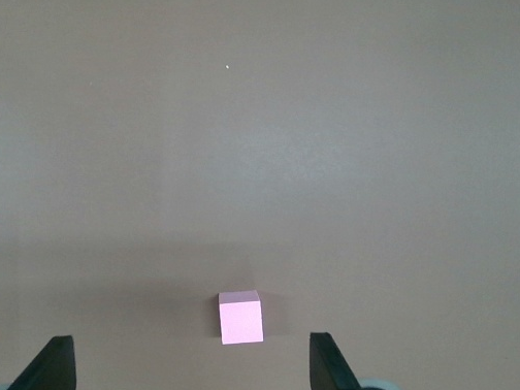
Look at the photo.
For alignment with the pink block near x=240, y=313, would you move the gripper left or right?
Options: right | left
right

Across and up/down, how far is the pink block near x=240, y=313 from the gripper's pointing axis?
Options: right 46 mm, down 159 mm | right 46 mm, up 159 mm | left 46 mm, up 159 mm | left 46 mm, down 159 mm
right 46 mm, down 159 mm

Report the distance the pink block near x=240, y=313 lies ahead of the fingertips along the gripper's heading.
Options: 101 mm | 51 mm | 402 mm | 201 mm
402 mm

